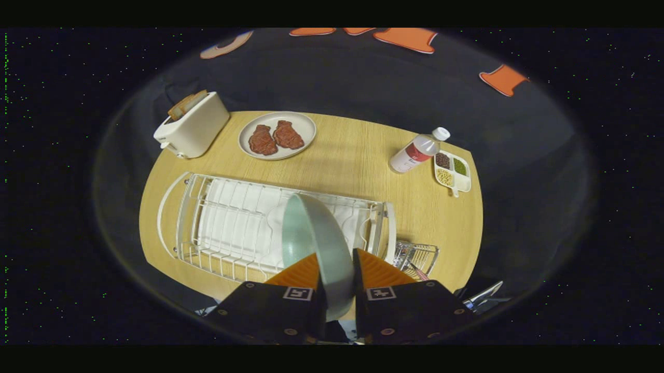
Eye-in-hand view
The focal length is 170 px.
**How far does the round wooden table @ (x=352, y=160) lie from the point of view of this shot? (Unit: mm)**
408 millimetres.

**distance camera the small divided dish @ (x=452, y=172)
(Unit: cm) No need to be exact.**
44 centimetres.

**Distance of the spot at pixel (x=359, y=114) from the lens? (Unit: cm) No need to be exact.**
47 centimetres.

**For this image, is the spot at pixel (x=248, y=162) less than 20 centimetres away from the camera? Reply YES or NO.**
NO.

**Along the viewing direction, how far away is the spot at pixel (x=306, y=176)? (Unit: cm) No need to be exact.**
38 centimetres.

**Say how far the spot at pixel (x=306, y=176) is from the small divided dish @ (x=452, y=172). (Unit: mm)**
432 millimetres.

